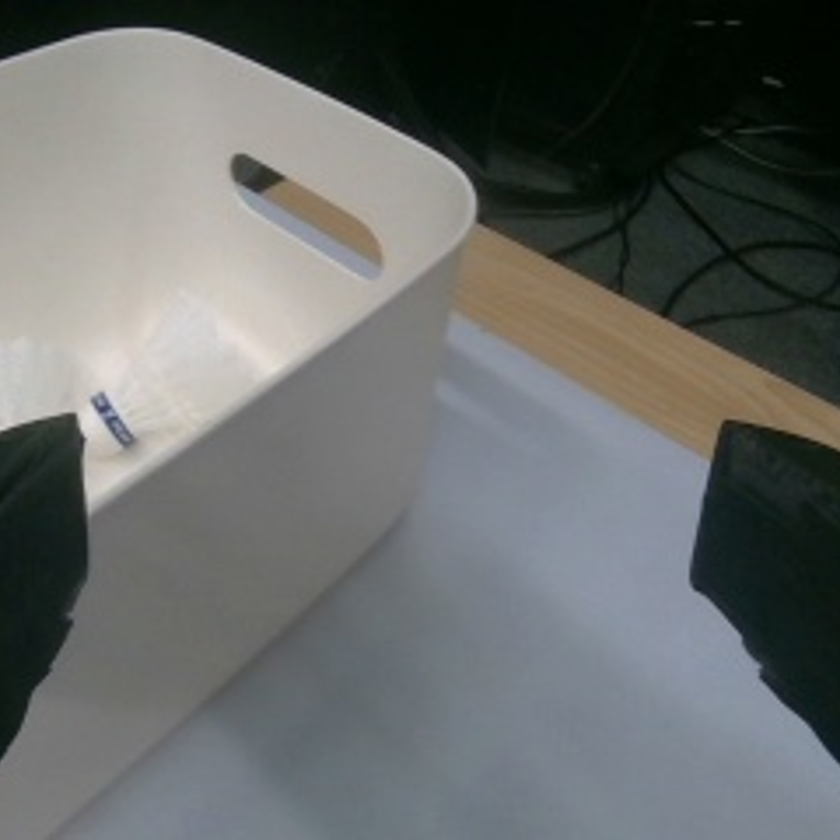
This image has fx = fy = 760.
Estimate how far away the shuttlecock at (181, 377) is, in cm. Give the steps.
Actual size ≈ 7.3 cm
Edges: (116, 453), (223, 329)
Apparent size = √((223 − 116)² + (453 − 329)²) = 164 px
Depth = focal length × actual size / apparent size = 760 × 7.3 / 164 = 33.8 cm
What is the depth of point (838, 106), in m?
1.522
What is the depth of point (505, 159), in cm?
161.6
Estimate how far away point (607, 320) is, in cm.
42.8
